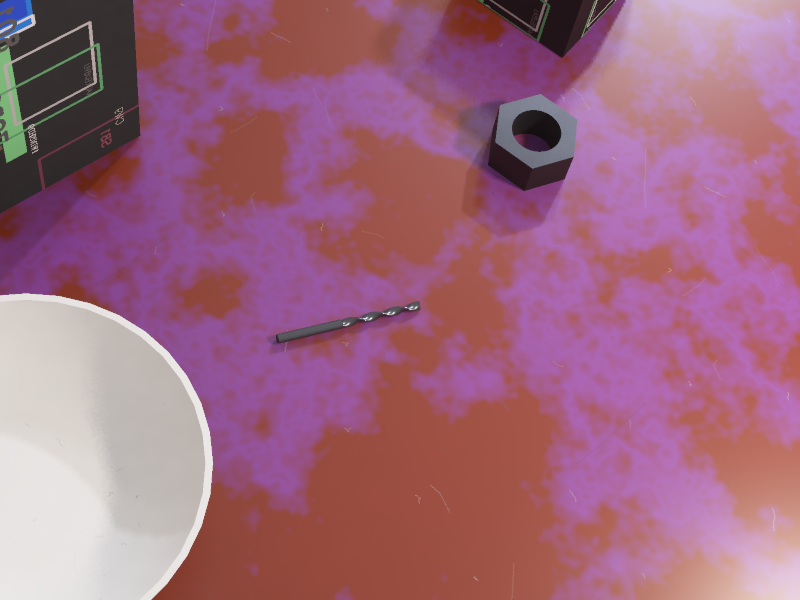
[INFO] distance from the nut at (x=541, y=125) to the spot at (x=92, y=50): 8.9 in.
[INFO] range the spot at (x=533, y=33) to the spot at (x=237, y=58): 6.0 in.
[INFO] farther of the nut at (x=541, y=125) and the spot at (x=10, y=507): The nut at (x=541, y=125).
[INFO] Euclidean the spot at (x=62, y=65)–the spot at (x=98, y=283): 4.0 in.
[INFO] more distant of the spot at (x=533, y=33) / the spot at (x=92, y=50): The spot at (x=533, y=33).
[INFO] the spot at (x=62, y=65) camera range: 24.6 in.
